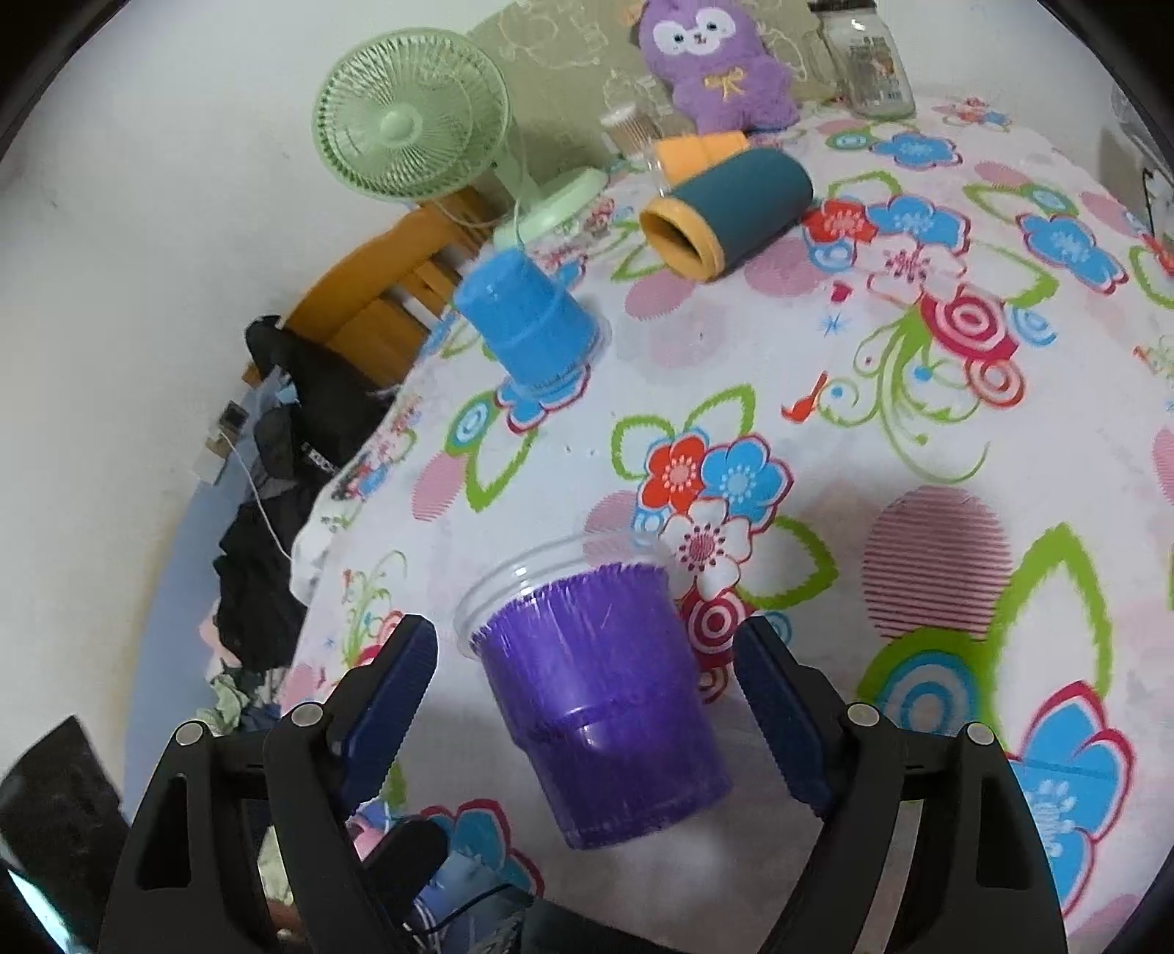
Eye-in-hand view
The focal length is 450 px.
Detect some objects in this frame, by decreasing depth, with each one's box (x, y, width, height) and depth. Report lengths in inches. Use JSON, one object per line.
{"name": "black bag", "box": [245, 316, 142, 151], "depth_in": 33.8}
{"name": "wooden chair", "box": [283, 190, 206, 196], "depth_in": 30.7}
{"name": "orange cup", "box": [654, 131, 95, 55], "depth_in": 9.9}
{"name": "blue cup", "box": [453, 249, 146, 147], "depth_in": 9.6}
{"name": "blue cup", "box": [640, 148, 174, 133], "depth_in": 8.3}
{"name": "purple plastic cup", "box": [456, 531, 275, 318], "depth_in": 4.3}

